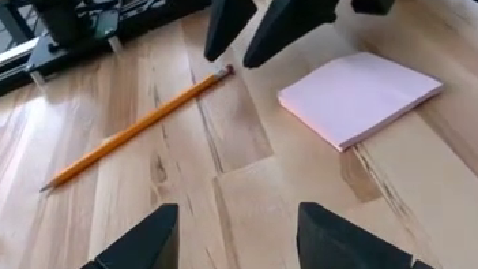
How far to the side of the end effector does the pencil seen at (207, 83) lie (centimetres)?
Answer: left by 1.0 cm
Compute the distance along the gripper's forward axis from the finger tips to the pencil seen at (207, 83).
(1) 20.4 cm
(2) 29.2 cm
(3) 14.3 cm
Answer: 2
